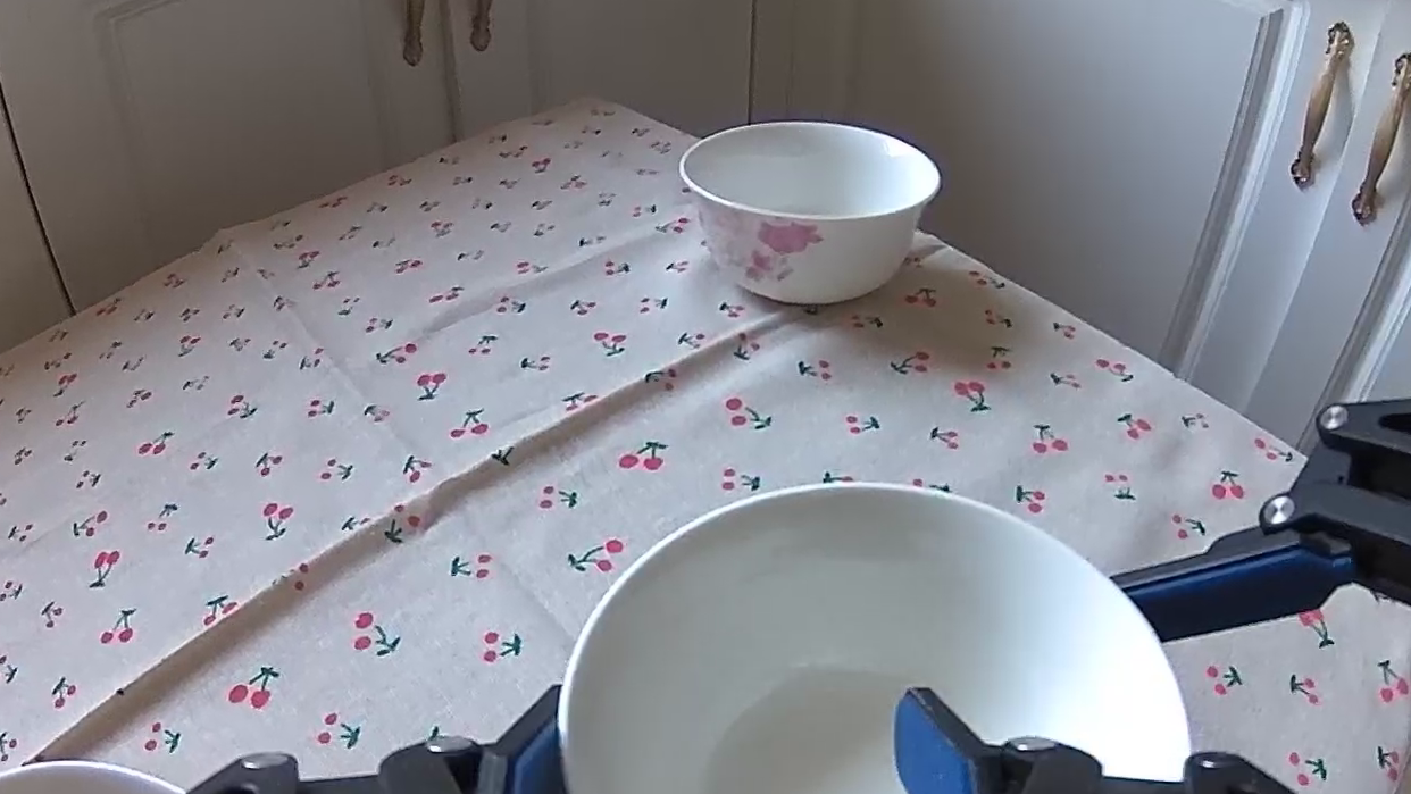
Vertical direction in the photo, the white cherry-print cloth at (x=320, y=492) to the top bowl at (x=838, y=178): up.
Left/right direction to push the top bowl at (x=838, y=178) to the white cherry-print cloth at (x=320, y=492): left.
